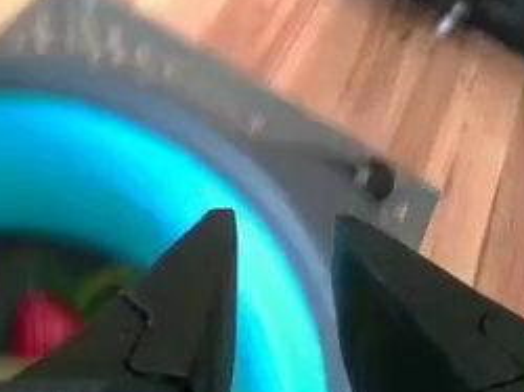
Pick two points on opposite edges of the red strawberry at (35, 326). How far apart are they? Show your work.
True size ≈ 2.3 cm
Edge pixels: (13, 350), (63, 299)
Apparent size = √((63 − 13)² + (350 − 299)²) = 71 px
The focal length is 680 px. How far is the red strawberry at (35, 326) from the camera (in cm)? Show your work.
Depth = focal length × true size / apparent size = 680 × 2.3 / 71 = 22.0 cm
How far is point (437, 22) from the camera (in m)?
0.60
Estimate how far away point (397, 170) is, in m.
0.32
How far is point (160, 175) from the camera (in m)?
0.23
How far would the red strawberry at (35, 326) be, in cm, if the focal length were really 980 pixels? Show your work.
Depth = focal length × true size / apparent size = 980 × 2.3 / 71 = 31.7 cm
